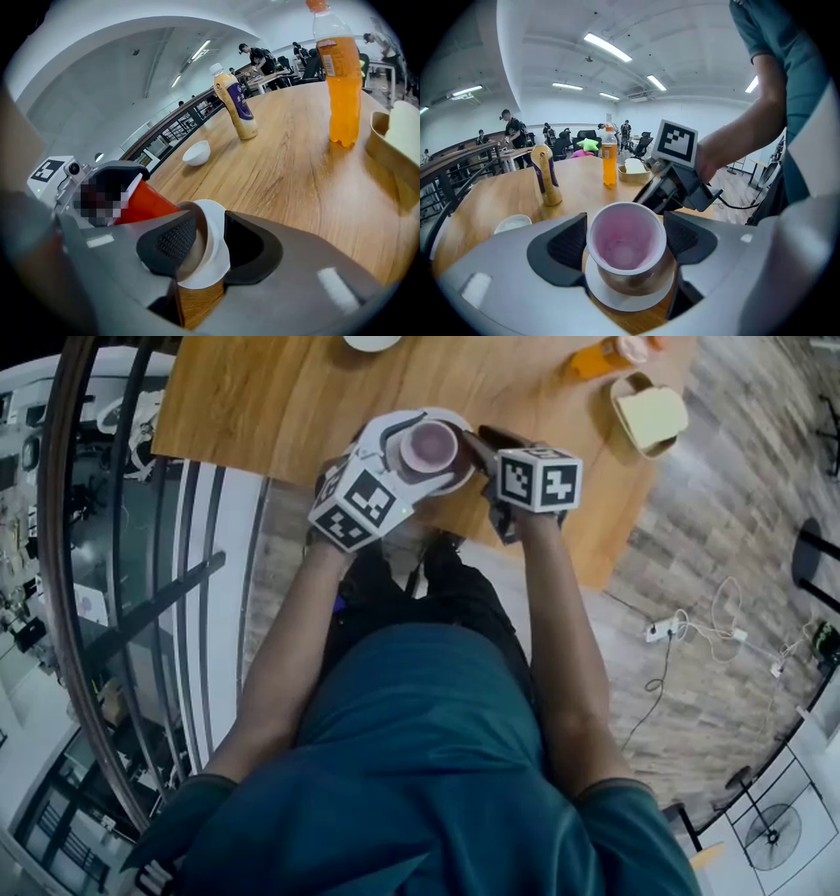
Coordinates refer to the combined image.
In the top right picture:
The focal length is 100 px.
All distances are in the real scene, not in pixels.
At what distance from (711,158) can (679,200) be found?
0.315ft

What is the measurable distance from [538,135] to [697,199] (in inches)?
15.95

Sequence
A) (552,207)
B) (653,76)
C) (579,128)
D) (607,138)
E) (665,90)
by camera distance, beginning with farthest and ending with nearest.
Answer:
(579,128) > (665,90) > (653,76) > (607,138) > (552,207)

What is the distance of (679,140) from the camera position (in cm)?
13.5

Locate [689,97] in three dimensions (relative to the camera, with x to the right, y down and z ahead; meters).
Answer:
(2.790, -3.083, 3.477)

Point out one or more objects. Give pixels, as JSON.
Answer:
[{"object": "cup", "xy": [626, 237]}, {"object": "white saucer", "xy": [625, 301]}]

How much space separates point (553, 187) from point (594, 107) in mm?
6346

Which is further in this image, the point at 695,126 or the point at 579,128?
the point at 579,128

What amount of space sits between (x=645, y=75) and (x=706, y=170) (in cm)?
513.9

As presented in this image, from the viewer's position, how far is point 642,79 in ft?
11.347

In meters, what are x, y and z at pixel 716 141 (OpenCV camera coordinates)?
(0.151, -0.043, 0.131)

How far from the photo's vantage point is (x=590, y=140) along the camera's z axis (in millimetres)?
1596

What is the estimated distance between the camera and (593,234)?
2.92 inches

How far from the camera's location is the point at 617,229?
3.70 inches

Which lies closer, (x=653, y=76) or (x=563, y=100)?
(x=653, y=76)

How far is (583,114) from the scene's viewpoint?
16.052 ft

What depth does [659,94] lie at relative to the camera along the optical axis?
4092mm

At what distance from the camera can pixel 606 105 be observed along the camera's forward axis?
565.1cm
